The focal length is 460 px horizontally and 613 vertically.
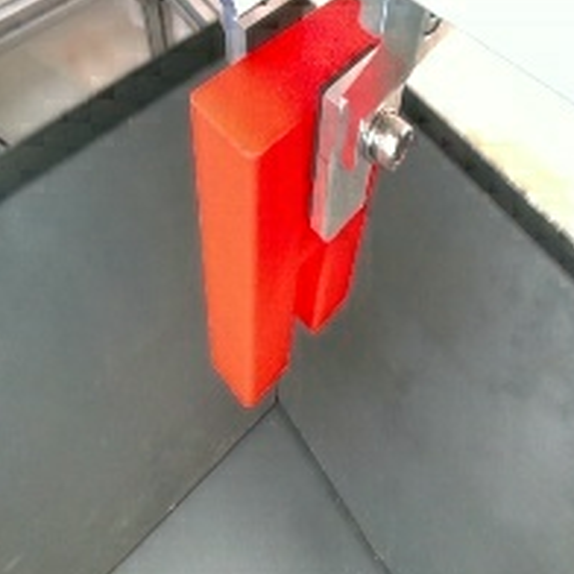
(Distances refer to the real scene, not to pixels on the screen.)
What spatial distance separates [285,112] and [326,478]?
304 millimetres

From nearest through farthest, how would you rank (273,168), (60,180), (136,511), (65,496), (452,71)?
(273,168) → (60,180) → (65,496) → (136,511) → (452,71)

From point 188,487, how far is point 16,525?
121 mm

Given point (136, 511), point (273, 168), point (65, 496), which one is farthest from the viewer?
point (136, 511)

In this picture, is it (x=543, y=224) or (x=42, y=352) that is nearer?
(x=42, y=352)

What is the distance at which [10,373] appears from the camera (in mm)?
286

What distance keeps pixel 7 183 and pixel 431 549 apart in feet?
1.124

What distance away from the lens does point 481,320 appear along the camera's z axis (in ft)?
1.028

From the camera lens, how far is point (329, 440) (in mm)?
369

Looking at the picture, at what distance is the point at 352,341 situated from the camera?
0.359 meters

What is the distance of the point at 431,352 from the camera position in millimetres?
329

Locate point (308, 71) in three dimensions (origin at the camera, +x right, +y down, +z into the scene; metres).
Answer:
(0.006, -0.045, 0.126)

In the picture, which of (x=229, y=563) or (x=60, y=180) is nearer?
(x=60, y=180)

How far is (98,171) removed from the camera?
0.971ft

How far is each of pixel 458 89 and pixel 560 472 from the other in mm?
385

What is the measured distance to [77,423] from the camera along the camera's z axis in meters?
0.312

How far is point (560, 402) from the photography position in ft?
0.955

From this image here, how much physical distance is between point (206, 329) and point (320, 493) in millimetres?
136

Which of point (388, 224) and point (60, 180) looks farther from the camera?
point (388, 224)

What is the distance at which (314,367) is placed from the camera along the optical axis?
376 mm

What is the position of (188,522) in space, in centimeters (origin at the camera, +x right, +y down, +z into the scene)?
(-7.7, 13.9, 36.1)

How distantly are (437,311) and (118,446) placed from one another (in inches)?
9.43

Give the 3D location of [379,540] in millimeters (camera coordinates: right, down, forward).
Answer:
(69, 142, 349)
